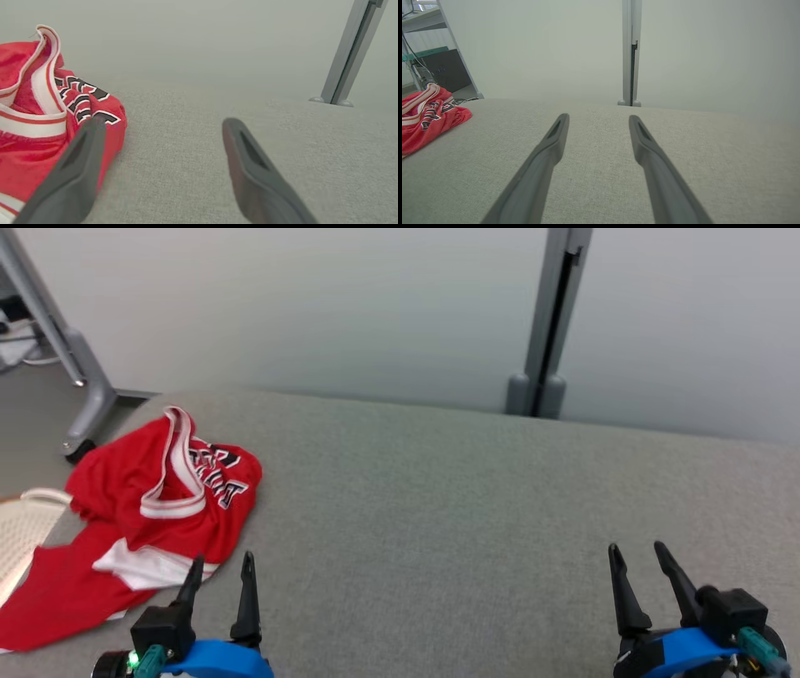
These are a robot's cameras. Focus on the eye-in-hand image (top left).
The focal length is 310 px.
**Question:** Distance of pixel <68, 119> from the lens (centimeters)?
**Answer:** 27.4 cm

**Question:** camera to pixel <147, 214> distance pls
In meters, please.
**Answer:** 0.258 m

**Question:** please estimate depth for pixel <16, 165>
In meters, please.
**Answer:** 0.210 m

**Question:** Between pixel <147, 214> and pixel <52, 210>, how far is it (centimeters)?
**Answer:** 19.9 cm

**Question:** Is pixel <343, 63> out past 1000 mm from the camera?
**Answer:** no

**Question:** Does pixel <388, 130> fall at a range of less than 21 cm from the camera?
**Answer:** no

